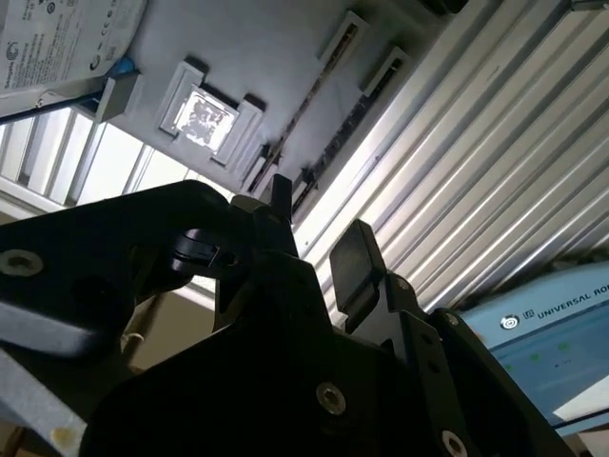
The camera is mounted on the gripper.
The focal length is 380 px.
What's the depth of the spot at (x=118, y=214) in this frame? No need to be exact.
I'd say 8 cm.

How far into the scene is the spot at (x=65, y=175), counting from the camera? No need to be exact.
Looks like 31 cm.

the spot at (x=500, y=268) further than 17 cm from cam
Yes

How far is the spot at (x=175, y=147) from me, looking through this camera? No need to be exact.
Roughly 29 cm.

